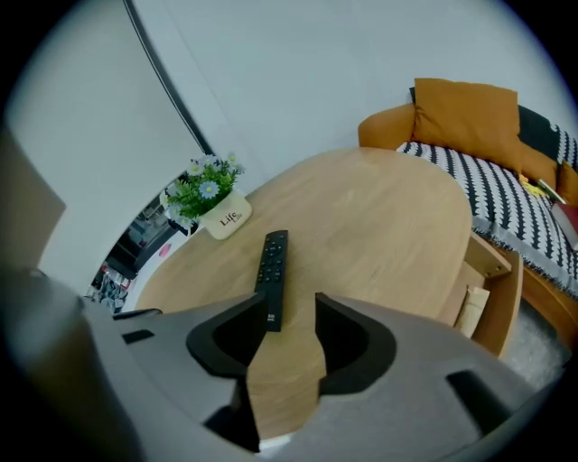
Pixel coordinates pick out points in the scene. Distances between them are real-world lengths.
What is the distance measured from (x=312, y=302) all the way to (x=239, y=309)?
10.6 cm

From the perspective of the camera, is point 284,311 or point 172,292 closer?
point 284,311

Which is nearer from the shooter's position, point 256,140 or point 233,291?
point 233,291

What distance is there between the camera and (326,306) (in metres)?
0.08

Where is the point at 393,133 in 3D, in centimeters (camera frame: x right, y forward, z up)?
(37.2, 36.3, 33.9)

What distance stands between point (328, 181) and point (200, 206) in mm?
293

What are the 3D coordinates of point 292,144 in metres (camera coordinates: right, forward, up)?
(0.008, 0.565, 0.374)

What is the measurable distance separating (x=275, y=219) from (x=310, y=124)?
1.849 feet

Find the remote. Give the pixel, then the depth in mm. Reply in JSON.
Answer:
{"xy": [272, 275], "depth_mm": 177}

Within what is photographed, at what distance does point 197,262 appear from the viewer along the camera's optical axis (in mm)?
294

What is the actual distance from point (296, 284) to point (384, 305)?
0.356 feet

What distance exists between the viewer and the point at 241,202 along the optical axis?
12.33 inches

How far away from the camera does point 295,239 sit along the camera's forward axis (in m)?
0.23

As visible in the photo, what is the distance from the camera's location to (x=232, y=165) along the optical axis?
0.858 ft

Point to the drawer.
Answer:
(493,262)

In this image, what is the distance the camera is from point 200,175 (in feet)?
0.74

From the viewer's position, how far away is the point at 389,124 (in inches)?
13.58

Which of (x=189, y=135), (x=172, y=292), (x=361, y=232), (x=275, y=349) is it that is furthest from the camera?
(x=189, y=135)

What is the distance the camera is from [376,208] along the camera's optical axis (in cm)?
20.8
